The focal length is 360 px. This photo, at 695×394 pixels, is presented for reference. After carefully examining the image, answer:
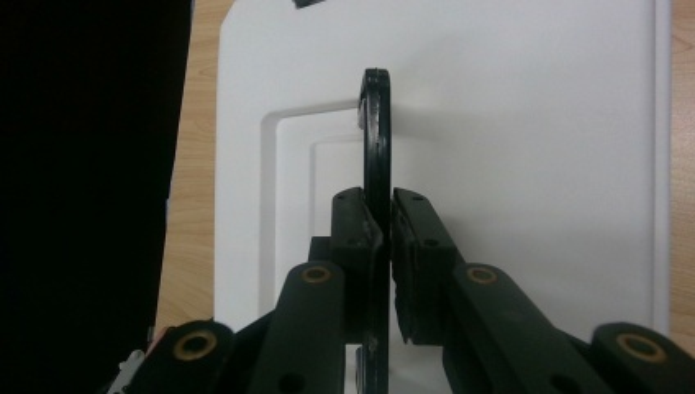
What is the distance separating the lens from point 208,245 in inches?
16.04

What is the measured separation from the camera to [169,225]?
1.463ft

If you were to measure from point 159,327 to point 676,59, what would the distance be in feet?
1.804

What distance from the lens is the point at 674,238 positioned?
0.203 meters

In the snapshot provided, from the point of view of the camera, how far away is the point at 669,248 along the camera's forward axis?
0.665 ft

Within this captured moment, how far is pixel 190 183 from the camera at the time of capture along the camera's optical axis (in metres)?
0.430

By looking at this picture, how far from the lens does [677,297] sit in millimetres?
202

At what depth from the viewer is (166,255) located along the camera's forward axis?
17.59 inches

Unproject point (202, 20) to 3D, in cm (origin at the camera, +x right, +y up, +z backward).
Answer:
(-17.9, 21.7, -43.8)

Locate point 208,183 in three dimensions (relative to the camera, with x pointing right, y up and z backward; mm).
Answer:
(-160, 16, -413)

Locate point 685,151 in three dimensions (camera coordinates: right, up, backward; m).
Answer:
(0.194, 0.026, -0.202)

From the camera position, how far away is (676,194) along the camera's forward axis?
204 mm

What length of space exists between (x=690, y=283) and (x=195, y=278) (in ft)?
1.416

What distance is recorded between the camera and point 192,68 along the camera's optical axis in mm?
444
